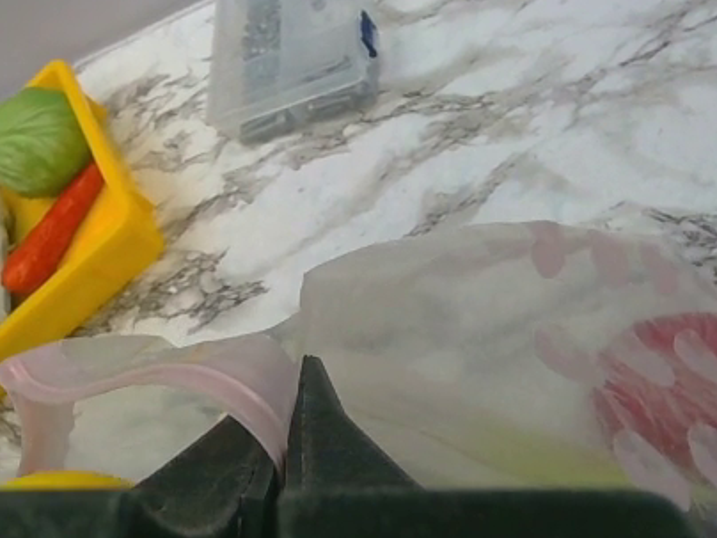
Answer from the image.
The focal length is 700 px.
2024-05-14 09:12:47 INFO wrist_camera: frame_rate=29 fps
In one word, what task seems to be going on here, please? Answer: Bagging
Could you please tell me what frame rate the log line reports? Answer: 29 fps
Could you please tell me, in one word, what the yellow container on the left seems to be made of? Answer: Plastic
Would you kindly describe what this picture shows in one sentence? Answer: A dark gripper is at a translucent, pink-patterned plastic bag on a marble-patterned surface, with a yellow container holding a green, cabbage-like item and a long red item on the left and a clear plastic case at the top.
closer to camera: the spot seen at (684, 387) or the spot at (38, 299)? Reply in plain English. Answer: Of the spot seen at (684, 387) and the spot at (38, 299), the lower depth value goes to the spot seen at (684, 387).
